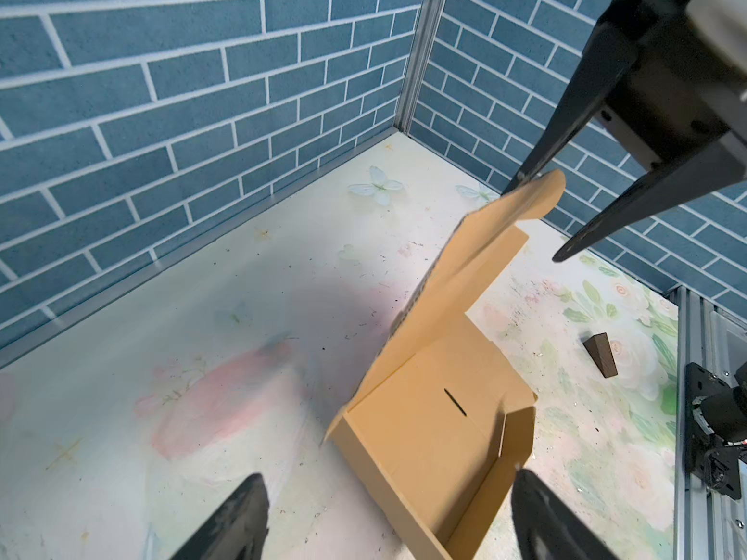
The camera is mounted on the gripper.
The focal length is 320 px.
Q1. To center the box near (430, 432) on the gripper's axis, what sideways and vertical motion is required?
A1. 1.9 inches right and 8.9 inches down

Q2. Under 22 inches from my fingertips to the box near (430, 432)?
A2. Yes

